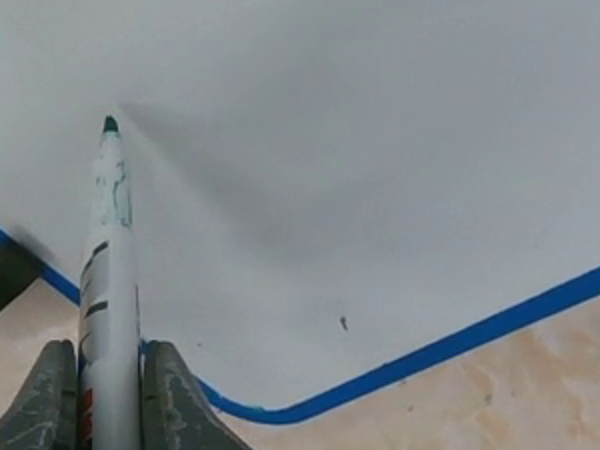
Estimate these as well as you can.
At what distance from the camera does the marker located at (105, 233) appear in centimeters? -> ~14.7 cm
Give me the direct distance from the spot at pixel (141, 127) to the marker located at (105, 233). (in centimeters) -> ~4.8 cm
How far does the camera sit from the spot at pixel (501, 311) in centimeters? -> ~20.5 cm
